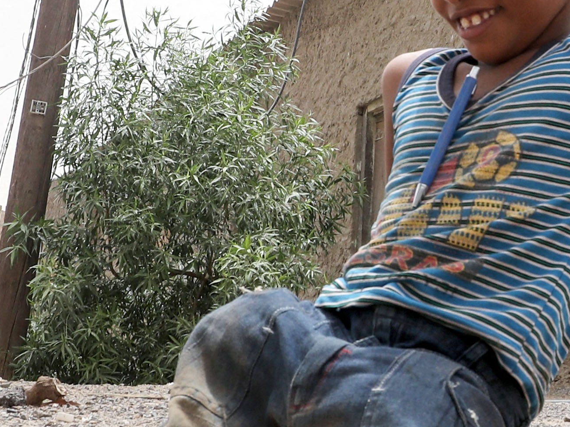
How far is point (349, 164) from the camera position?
692 cm

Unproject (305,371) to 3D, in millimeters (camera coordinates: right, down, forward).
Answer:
(28, 198, 1300)

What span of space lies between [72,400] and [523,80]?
2798mm

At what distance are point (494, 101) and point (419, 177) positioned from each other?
0.16 meters

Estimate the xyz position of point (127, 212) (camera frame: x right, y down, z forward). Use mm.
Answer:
(-833, -6, 5650)

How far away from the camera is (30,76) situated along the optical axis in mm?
6002

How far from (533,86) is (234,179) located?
437 centimetres

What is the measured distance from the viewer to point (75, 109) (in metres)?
6.11

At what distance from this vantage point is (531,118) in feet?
4.55

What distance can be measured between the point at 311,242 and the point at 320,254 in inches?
38.4

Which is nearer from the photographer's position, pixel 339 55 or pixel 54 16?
pixel 54 16

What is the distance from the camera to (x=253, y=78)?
6485mm

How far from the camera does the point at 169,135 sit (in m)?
5.86

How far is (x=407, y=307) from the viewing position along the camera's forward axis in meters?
1.34

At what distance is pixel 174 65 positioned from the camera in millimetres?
6145

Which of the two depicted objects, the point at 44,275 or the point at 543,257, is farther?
the point at 44,275

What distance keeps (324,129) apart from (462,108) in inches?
232

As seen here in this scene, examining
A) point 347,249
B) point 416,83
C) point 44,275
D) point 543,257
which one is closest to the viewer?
point 543,257

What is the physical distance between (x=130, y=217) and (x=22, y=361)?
0.96m

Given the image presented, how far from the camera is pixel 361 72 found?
689 centimetres

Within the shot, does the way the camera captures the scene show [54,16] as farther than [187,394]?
Yes

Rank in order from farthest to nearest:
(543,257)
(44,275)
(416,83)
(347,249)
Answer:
1. (347,249)
2. (44,275)
3. (416,83)
4. (543,257)

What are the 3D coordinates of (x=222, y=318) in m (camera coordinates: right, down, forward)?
(-0.08, 0.14, 1.42)
